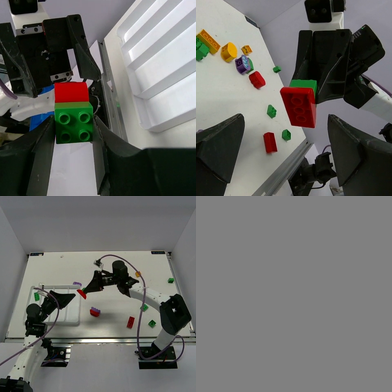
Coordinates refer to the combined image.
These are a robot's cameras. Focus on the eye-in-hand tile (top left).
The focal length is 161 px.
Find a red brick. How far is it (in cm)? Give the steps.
Pixel: (70, 92)
Edges: (54, 92), (88, 91)
Span in the image = √((88 - 54)² + (92 - 91)²) = 34 px
True span ≈ 3.1 cm
Depth = focal length · true span / span in the image = 161 · 3.1 / 34 = 14.7 cm
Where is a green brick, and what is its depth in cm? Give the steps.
Pixel: (73, 124)
Edges: (73, 102), (75, 142)
Span in the image = √((75 - 73)² + (142 - 102)²) = 40 px
True span ≈ 3.4 cm
Depth = focal length · true span / span in the image = 161 · 3.4 / 40 = 13.7 cm
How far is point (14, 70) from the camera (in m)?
0.23
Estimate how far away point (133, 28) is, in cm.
49.9
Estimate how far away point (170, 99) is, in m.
0.34
